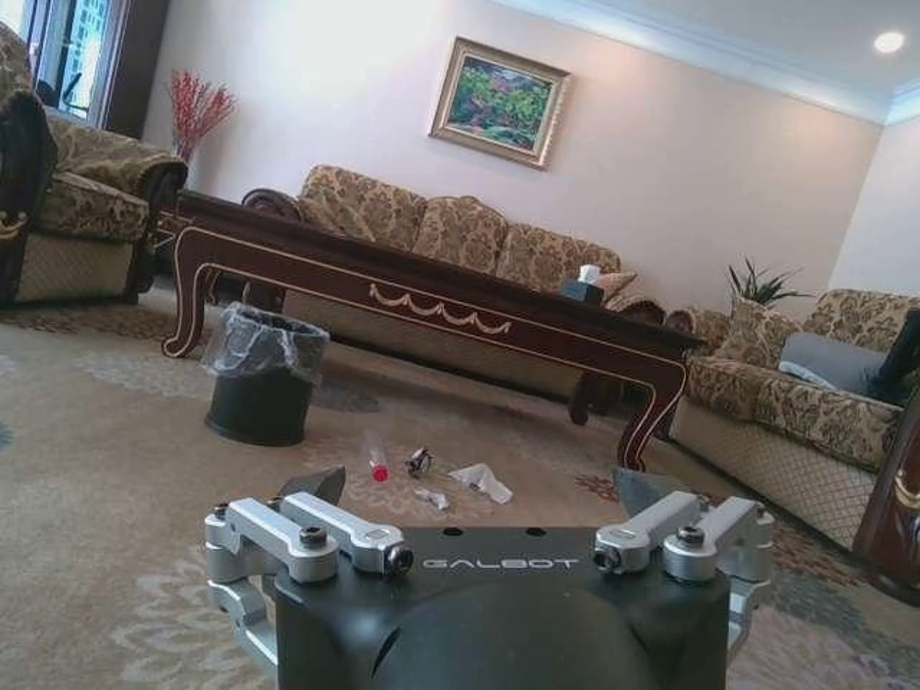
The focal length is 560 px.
the trash bin located at 263,355 span across ... 24 cm
